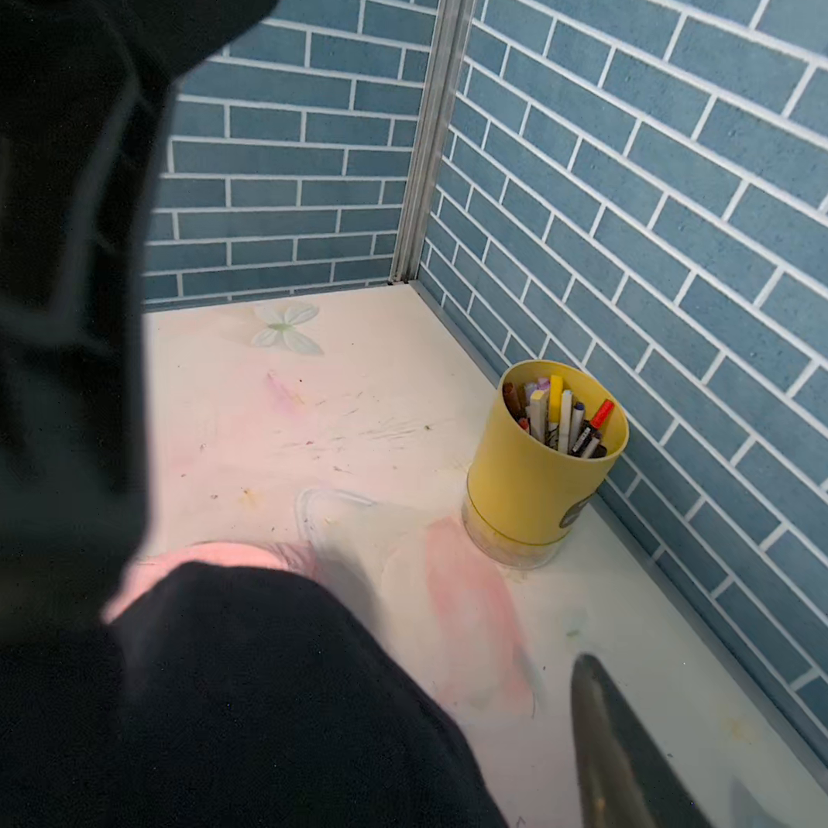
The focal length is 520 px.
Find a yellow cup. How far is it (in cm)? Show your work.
Location: (529, 487)
Opposite edges: (481, 548), (586, 374)
Size in pixels = √((586 − 481)² + (548 − 374)²) = 203 px
Actual size ≈ 18.1 cm
Distance from the camera = focal length × actual size / size in pixels = 520 × 18.1 / 203 = 46.4 cm
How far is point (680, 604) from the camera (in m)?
0.544
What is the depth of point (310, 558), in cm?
46.3
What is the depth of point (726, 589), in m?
0.512
